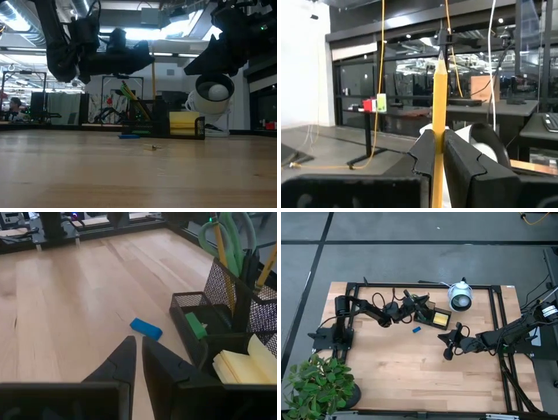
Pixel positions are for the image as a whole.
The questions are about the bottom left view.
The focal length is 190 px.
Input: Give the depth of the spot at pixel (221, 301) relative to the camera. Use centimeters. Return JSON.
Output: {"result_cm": 28.6}
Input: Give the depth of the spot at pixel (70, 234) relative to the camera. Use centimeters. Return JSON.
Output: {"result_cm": 50.5}
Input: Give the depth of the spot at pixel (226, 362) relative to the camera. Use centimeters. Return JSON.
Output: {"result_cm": 21.6}
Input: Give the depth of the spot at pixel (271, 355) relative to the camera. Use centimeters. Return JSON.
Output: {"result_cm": 20.5}
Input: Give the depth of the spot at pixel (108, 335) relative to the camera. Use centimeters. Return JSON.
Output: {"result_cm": 28.5}
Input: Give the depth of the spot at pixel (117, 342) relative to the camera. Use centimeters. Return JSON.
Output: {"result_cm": 27.7}
